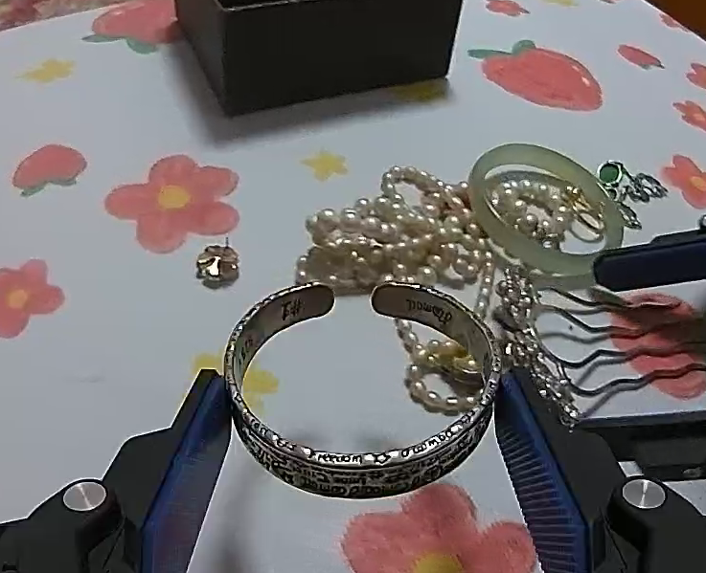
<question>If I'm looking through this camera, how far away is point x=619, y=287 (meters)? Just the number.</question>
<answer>0.208</answer>
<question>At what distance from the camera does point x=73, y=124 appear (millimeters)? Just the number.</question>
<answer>261</answer>
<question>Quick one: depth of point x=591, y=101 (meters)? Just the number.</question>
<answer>0.315</answer>
